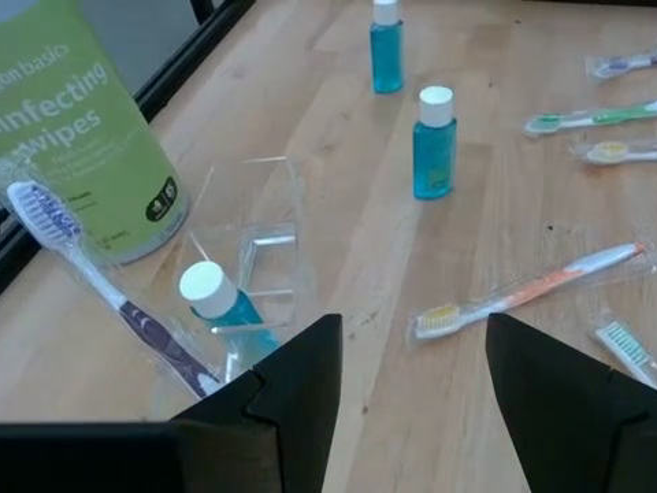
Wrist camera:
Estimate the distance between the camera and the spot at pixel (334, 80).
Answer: I'd say 0.483 meters.
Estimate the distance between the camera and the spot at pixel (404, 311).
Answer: I'd say 0.304 meters.
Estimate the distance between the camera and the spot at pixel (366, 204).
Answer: I'd say 0.368 meters.
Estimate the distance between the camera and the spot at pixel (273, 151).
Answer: I'd say 0.426 meters.
